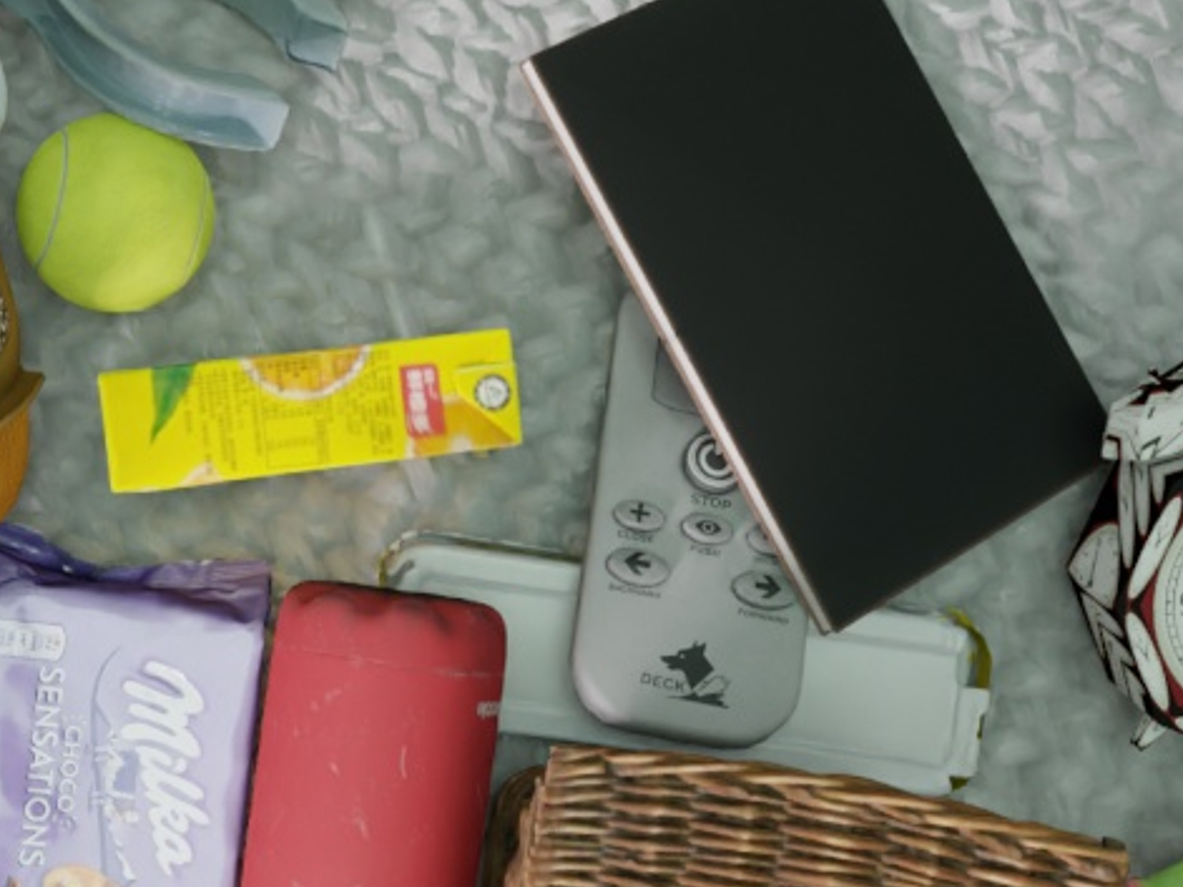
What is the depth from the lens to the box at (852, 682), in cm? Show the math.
Edges: (381, 582), (988, 675)
Actual span across the line of sight ~ 20.6 cm
Span in pixels = sqrt((988 - 381)**2 + (675 - 582)**2) = 614 px
Focal length ~ 2300 px
Depth = focal length * actual span / span in pixels = 2300 * 20.6 / 614 = 77.2 cm
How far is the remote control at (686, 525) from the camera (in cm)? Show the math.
Edges: (643, 308), (588, 710)
Actual span across the line of sight ~ 13.4 cm
Span in pixels = sqrt((643 - 588)**2 + (710 - 308)**2) = 406 px
Depth = focal length * actual span / span in pixels = 2300 * 13.4 / 406 = 75.9 cm
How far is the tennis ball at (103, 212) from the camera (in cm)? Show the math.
Edges: (14, 212), (215, 212)
Actual span across the line of sight ~ 6.6 cm
Span in pixels = 215 - 14 = 201 px
Depth = focal length * actual span / span in pixels = 2300 * 6.6 / 201 = 75.5 cm
